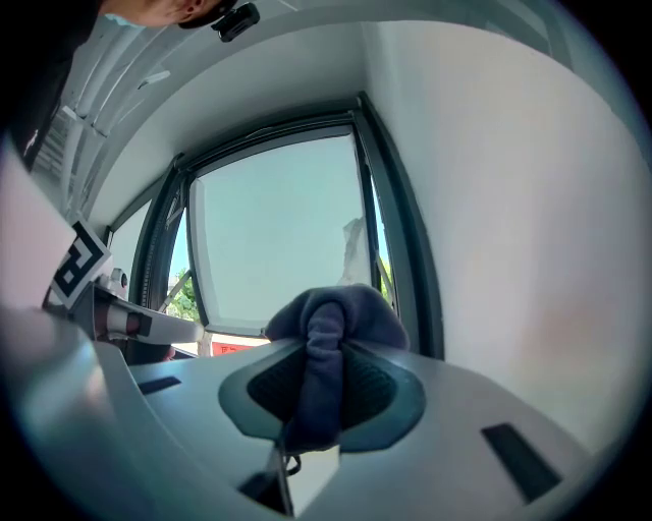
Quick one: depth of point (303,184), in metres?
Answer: 0.532
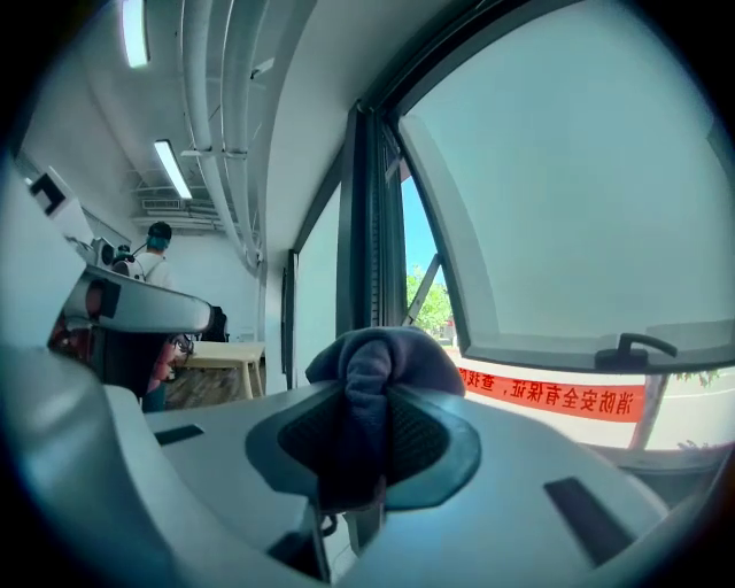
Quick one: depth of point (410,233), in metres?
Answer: 0.436
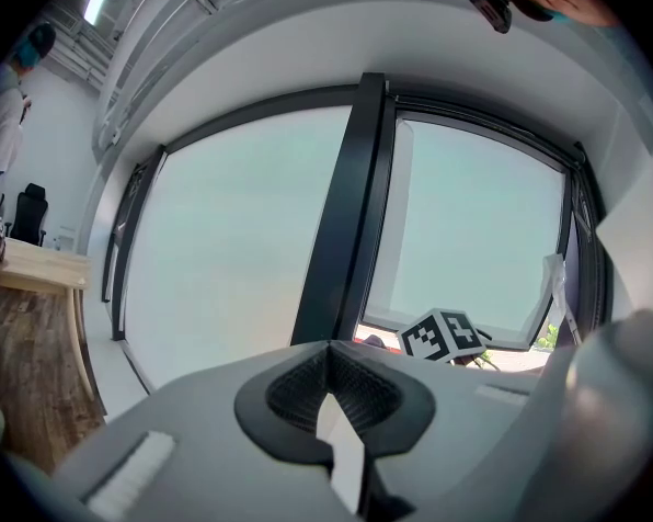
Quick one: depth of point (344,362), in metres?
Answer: 0.086
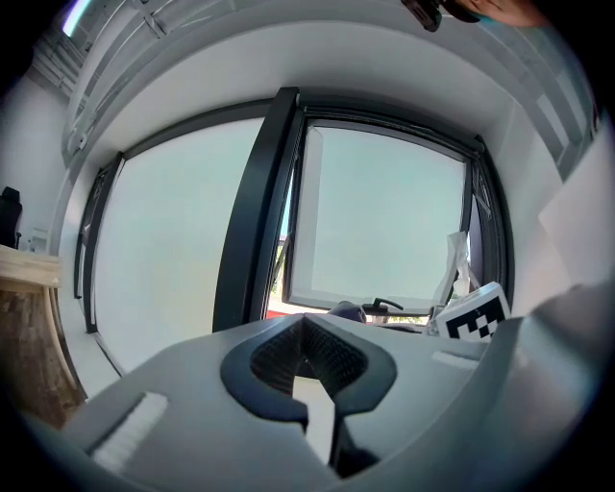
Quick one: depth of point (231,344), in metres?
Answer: 0.061
